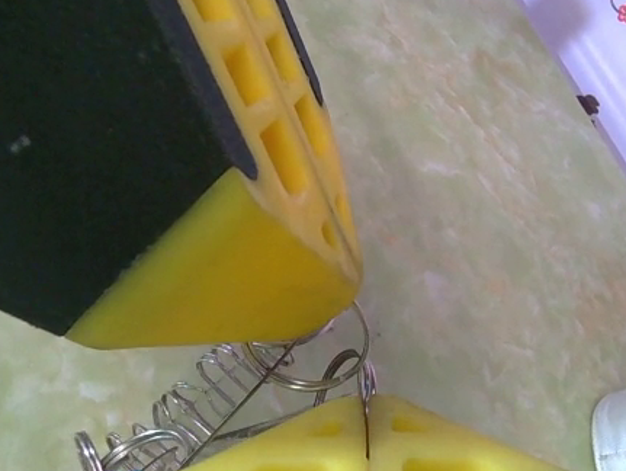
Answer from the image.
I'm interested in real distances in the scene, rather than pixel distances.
[request] Estimate the distance that separates the point at column 15, row 201 and the point at column 244, row 396.
[reply] 23.4cm
[request] Find the distance between the point at column 366, row 98 and the camera.
[reply] 42.8cm
[request] At what distance from the camera does the point at column 15, row 201 appear?
[reply] 6.9cm
[request] depth of the point at column 372, row 73
[reply] 44.5cm
[request] Depth reading at the point at column 244, row 396?
[reply] 28.7cm
